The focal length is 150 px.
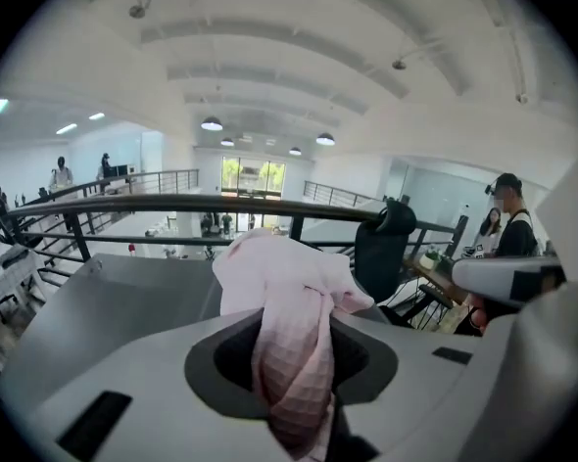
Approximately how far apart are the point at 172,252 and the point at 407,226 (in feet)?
19.352

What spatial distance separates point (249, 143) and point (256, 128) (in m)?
0.693

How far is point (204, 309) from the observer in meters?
0.394

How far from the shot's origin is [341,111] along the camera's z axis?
389.7cm

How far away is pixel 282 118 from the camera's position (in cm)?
485.0

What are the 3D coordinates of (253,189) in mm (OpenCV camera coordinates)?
(-1652, -1941, 6650)

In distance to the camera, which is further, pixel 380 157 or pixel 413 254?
pixel 380 157

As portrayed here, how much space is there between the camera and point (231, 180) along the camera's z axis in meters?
6.295

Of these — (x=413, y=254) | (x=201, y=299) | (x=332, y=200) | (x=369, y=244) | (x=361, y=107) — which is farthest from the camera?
(x=332, y=200)

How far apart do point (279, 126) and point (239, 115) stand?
5.319 ft

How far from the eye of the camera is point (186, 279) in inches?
19.67

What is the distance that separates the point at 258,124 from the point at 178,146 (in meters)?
3.138

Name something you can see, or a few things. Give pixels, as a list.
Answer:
- cloth [291,365]

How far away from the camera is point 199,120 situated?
176.65 inches

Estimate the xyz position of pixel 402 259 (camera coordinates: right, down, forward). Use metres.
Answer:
(0.717, 0.178, 0.795)

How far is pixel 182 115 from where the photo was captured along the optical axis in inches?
140.72

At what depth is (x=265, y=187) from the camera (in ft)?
22.152

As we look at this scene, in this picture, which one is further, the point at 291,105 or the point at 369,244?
the point at 291,105
